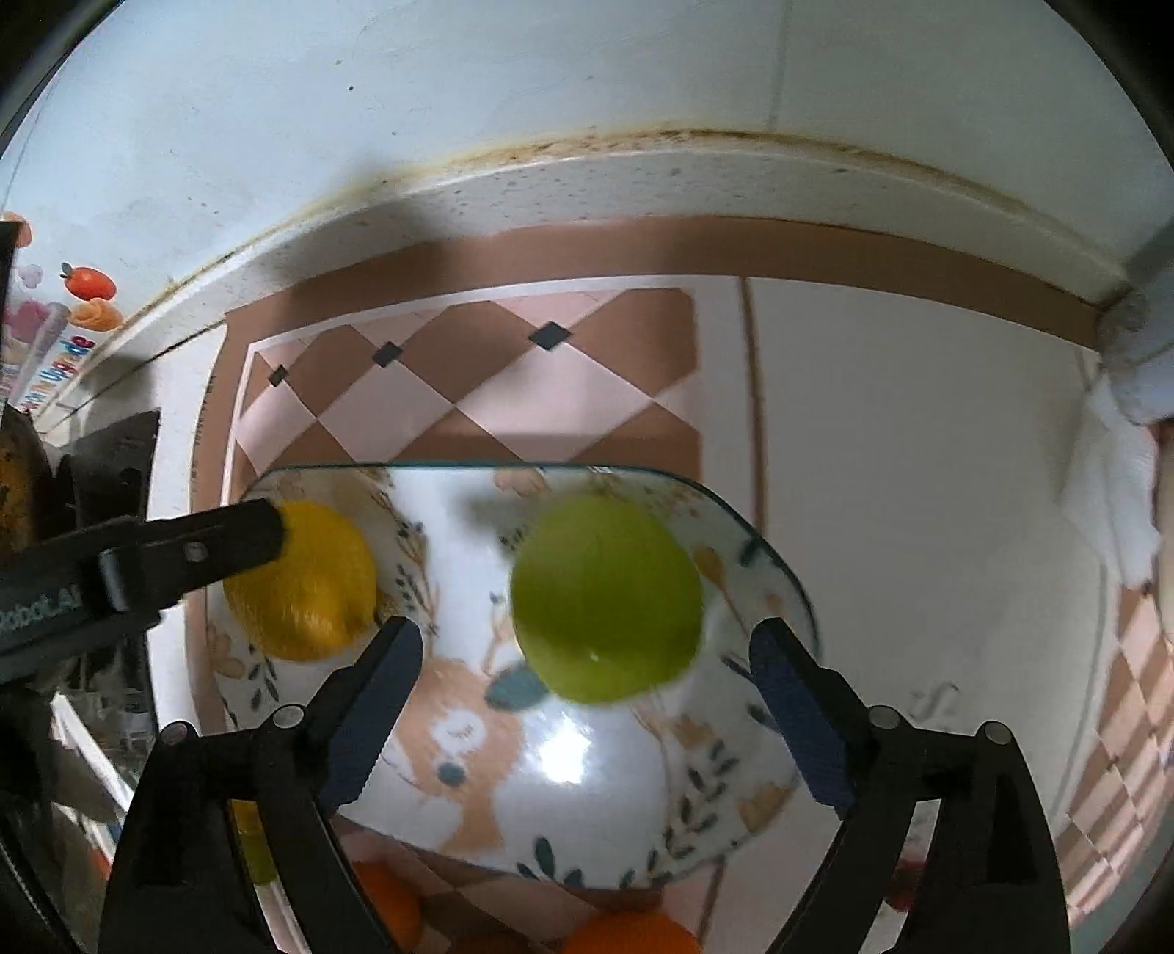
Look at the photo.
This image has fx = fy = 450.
If a line-scan sensor read this frame column by column starting from the left edge, which would it capture first, the yellow lemon or the green fruit seen at [606, 595]? -> The yellow lemon
Which side of the yellow lemon would I tap, left or right as seen in the image, to move it farther from the green fruit seen at [606, 595]? -> Right
